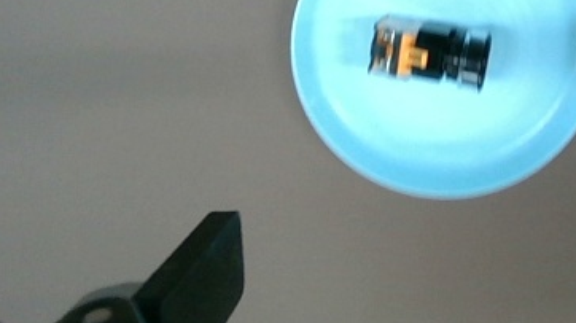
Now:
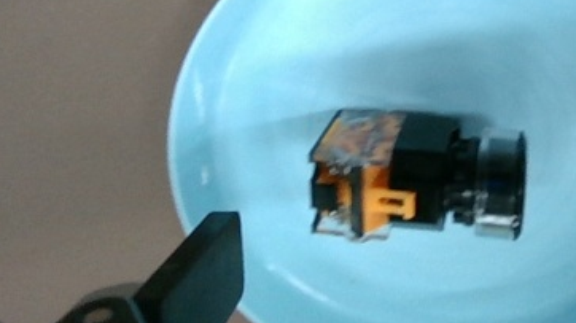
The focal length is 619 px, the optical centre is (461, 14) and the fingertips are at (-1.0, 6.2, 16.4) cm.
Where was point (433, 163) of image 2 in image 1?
[439, 41]
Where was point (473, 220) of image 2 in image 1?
[457, 76]
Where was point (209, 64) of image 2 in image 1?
out of view
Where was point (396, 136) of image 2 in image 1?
[421, 24]
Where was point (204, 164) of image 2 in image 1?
[309, 35]
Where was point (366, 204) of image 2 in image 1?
[401, 56]
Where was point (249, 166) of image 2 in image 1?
[332, 41]
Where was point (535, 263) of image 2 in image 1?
[490, 113]
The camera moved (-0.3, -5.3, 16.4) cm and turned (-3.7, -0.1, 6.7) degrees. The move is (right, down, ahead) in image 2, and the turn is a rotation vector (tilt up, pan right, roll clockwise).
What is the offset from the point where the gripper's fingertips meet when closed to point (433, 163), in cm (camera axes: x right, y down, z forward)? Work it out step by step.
Same point in image 1: (439, 41)
Lens distortion: small
Corrected for the turn = (439, 41) rotated by (3.7, 0.1, -6.7) degrees = (441, 3)
Parallax in y = 3 - 163 = -160 px
Pixels from centre = 3 - 14 = -11 px
Depth = (focal length * move down - pixels from centre * move ahead) / parallax = (619 * (-5.3) - (-11) * 16.4) / (-160) = (-3280.7 - (-180.4)) / (-160) = -3100.3 / (-160) = 19.4 cm
Right of the camera = (x - centre x) * depth / focal length = (433 - 461) * 19.4 / 619 = -0.9 cm
Down from the camera = (y - centre y) * depth / focal length = (163 - 14) * 19.4 / 619 = 4.7 cm
From the fingertips = (right, down, depth) - fingertips = (-0.9, 4.7, 19.4) - (-1.0, 6.2, 16.4) = (0.1, -1.5, 3.0) cm
Would closing now pinch that exact spot? no
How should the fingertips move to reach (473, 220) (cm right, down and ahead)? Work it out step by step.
Same point in image 1: (457, 76)
Lens distortion: small
Corrected for the turn = (457, 76) rotated by (3.7, 0.1, -6.7) degrees = (463, 36)
Parallax in y = 36 - 220 = -184 px
Pixels from centre = 36 - 14 = 22 px
Depth = (focal length * move down - pixels from centre * move ahead) / parallax = (619 * (-5.3) - 22 * 16.4) / (-184) = (-3280.7 - 360.8) / (-184) = -3641.5 / (-184) = 19.8 cm
Right of the camera = (x - centre x) * depth / focal length = (473 - 461) * 19.8 / 619 = 0.4 cm
Down from the camera = (y - centre y) * depth / focal length = (220 - 14) * 19.8 / 619 = 6.6 cm
From the fingertips = (right, down, depth) - fingertips = (0.4, 6.6, 19.8) - (-1.0, 6.2, 16.4) = (1.4, 0.4, 3.4) cm
Would closing now pinch that exact spot? no
